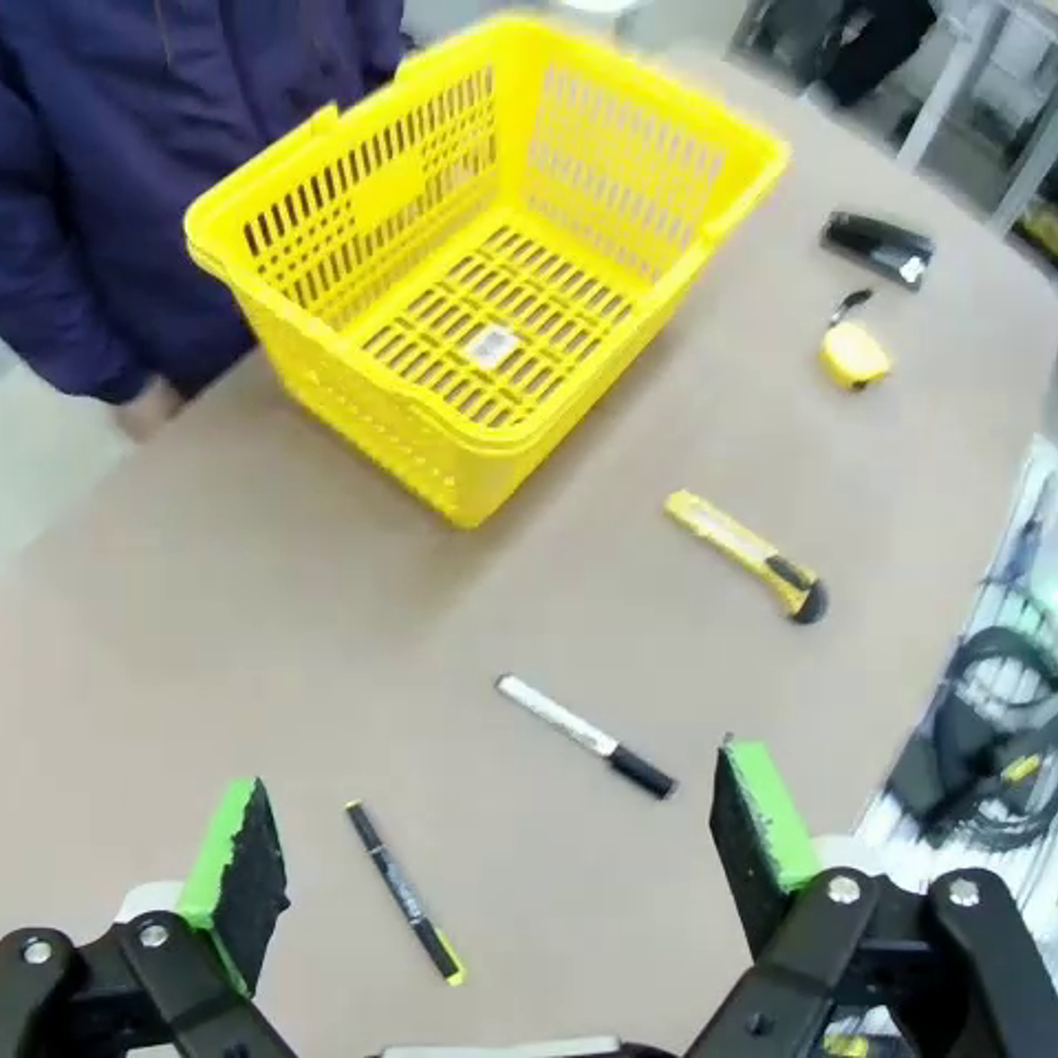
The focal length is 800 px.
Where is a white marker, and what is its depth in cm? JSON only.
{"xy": [627, 761], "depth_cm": 50.0}
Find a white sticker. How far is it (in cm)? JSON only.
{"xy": [494, 342], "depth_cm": 63.2}
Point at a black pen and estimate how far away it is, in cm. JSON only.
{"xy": [402, 891], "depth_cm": 46.3}
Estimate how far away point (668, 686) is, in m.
0.531
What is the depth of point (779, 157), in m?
0.478
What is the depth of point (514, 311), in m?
0.648
